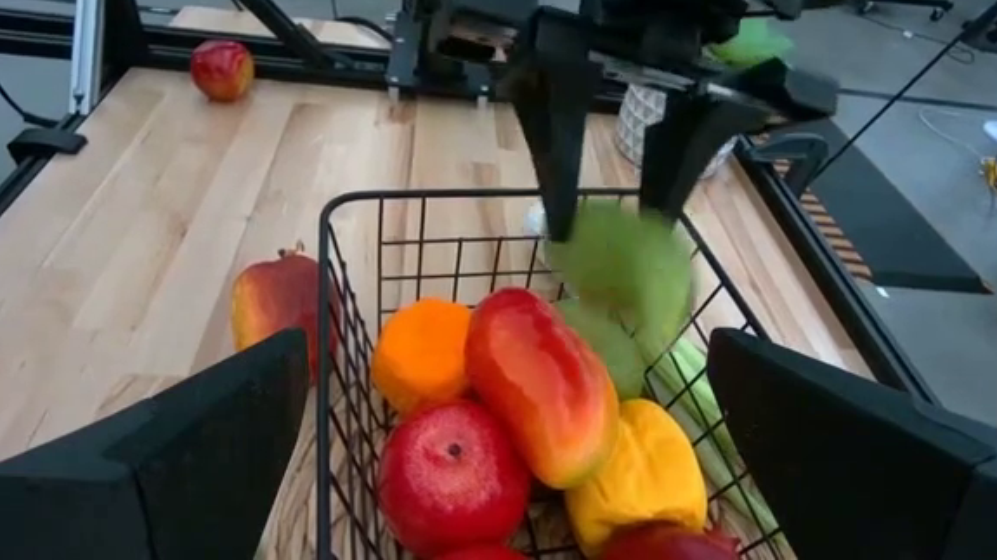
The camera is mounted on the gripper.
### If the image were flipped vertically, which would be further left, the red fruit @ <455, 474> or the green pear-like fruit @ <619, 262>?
the red fruit

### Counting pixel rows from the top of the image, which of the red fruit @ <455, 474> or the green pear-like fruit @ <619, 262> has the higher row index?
the red fruit

